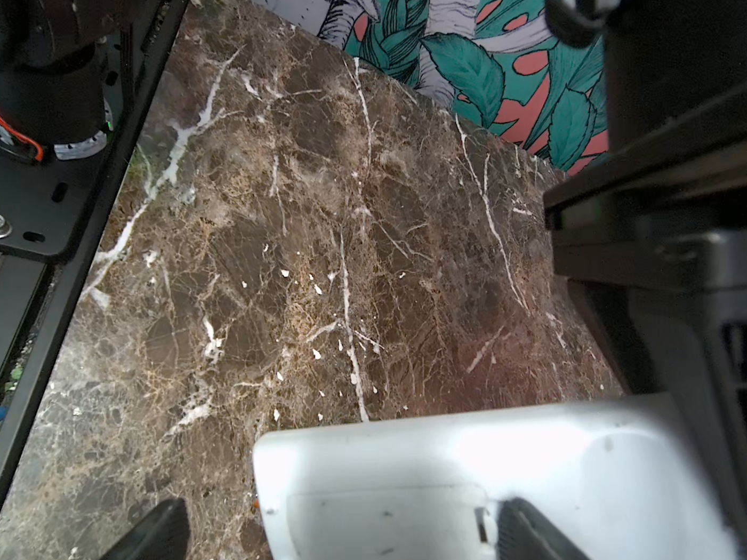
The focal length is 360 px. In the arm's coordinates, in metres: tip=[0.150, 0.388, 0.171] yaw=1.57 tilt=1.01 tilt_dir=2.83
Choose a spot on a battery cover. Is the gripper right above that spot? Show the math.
Battery cover: at (386, 536)
Spot straight below the gripper: (310, 518)
Gap right in the picture ≈ 0.019 m
Gap up in the picture ≈ -0.004 m
Picture right, in the arm's axes = (cos(yaw), sin(yaw)) = (cos(1.57), sin(1.57)) = (0.001, 1.000)
Picture up, in the arm's axes = (-sin(yaw), cos(yaw)) = (-1.000, 0.001)
Move = gap right * picture right + gap up * picture up = 0.019 * (0.001, 1.000) + (-0.004) * (-1.000, 0.001) = (0.004, 0.019) m
Goal = tip + move = (0.150, 0.388) + (0.004, 0.019) = (0.154, 0.407) m
Length of the move = sqrt(0.004^2 + 0.019^2) = 0.019 m
Lined up (within 0.02 m)? 0.019 < 0.02, so yes
